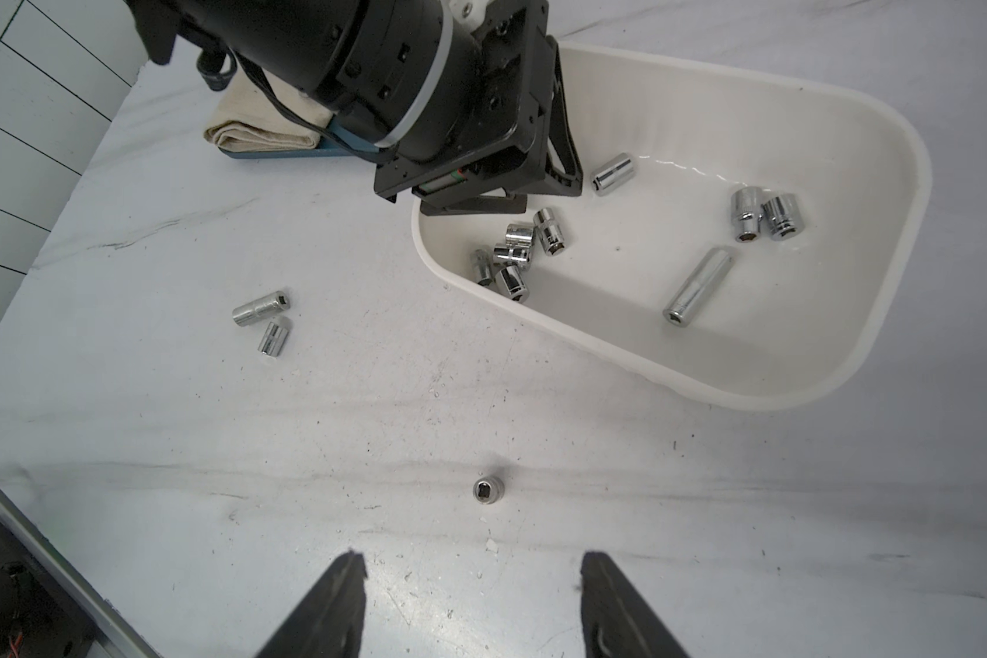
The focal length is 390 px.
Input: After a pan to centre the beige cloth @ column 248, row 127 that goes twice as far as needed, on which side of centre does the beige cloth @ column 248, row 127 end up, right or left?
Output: right
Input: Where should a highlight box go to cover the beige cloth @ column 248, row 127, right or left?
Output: left
